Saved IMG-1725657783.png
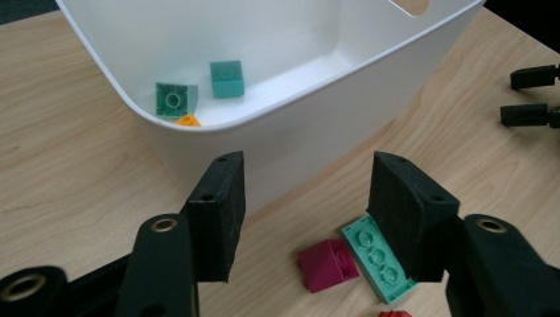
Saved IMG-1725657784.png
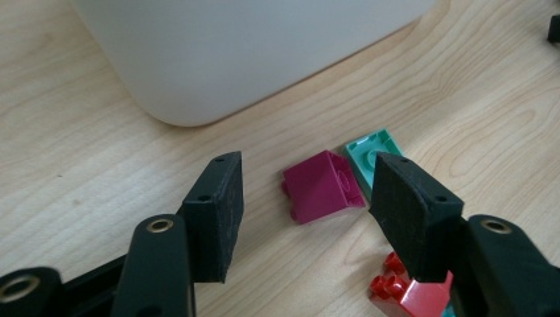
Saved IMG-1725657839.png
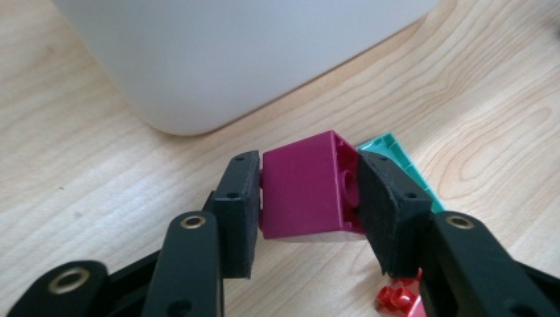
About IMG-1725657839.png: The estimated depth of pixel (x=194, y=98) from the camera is 13.2 cm.
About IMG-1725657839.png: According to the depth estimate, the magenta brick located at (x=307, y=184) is 9.6 cm from the camera.
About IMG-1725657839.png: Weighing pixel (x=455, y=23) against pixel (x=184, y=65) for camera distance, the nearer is pixel (x=184, y=65).
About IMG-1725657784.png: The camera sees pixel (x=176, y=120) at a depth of 15.6 cm.
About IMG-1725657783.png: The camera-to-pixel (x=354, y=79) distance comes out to 14.3 cm.
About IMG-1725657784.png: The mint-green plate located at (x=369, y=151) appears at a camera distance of 17.6 cm.
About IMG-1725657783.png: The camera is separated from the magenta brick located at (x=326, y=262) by 20.7 cm.
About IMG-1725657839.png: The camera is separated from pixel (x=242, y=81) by 14.1 cm.
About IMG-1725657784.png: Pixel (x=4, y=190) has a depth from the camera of 14.7 cm.
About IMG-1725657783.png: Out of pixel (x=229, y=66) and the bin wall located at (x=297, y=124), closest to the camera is the bin wall located at (x=297, y=124).
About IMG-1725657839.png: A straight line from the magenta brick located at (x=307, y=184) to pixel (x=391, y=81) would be 14.9 cm long.
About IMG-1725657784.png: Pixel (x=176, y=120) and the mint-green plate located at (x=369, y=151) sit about 11.4 cm from each other.
